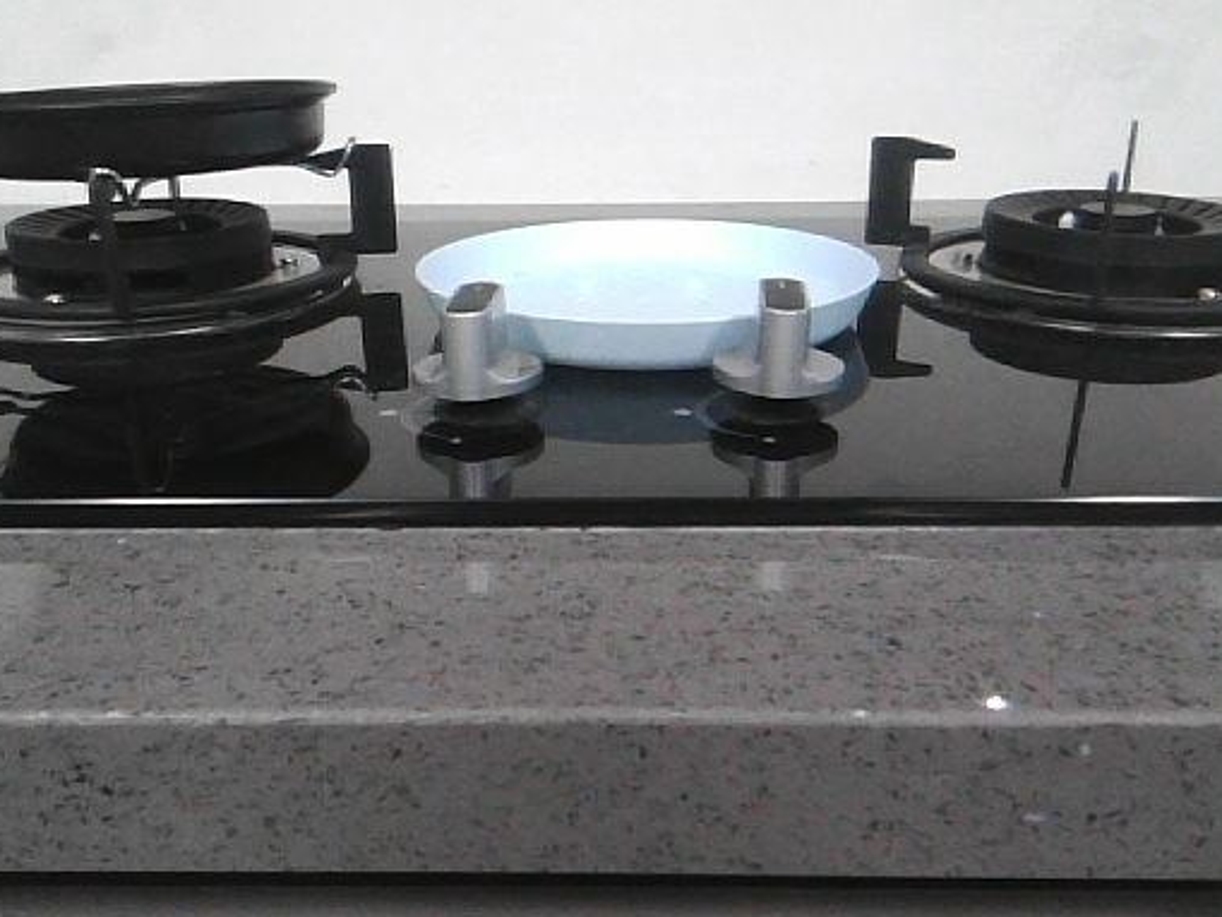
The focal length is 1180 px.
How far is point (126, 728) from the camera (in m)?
0.239
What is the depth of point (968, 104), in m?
0.763
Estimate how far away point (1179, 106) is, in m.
0.759
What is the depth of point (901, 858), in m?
0.245
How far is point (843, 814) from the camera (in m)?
0.241
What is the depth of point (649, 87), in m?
0.760
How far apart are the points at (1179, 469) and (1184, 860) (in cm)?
68.4
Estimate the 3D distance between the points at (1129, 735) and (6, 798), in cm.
22.8
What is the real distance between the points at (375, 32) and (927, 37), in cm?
35.1
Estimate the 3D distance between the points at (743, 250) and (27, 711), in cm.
38.6
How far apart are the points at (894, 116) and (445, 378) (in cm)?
52.2
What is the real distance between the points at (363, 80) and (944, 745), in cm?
66.1
